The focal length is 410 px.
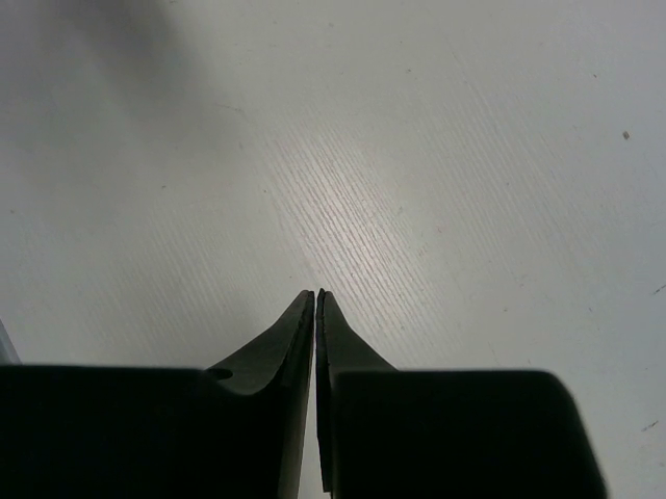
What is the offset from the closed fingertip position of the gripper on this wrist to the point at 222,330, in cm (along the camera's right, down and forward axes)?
(-7.1, 3.5, 13.3)

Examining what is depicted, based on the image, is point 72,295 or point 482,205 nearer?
point 72,295

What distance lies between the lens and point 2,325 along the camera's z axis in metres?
0.269

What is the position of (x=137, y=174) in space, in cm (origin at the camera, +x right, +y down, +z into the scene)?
(-13.9, -5.8, 28.9)

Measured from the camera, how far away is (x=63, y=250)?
0.278m

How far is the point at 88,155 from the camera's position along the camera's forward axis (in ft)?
0.942

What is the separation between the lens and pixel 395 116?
31.3cm

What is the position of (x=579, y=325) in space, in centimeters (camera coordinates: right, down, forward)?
(18.7, 5.3, 30.7)

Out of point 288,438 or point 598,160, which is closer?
point 288,438

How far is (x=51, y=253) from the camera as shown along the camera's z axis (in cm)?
27.7

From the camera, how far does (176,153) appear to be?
29.3 cm

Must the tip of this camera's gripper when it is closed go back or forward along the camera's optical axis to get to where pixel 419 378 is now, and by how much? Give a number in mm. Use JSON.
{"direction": "back", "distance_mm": 116}

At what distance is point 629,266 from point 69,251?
417mm

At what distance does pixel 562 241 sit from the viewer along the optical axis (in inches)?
12.36

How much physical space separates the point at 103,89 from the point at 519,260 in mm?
334

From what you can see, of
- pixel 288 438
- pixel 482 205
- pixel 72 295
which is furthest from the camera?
pixel 482 205

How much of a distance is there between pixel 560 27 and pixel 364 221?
0.238m

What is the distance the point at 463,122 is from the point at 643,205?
161 millimetres

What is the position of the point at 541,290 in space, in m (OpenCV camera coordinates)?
(0.158, 0.027, 0.308)

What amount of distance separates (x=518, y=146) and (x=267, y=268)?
218mm

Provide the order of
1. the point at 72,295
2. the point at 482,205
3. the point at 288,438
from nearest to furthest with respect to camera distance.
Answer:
the point at 288,438 → the point at 72,295 → the point at 482,205

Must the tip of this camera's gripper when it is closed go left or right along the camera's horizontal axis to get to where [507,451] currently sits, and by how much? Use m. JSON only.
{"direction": "right", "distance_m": 0.019}

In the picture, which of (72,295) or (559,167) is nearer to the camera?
(72,295)

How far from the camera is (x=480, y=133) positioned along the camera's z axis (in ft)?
1.044

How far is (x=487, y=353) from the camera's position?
0.298 meters

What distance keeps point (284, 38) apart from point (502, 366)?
0.297 metres

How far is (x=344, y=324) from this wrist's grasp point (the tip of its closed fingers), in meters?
0.041
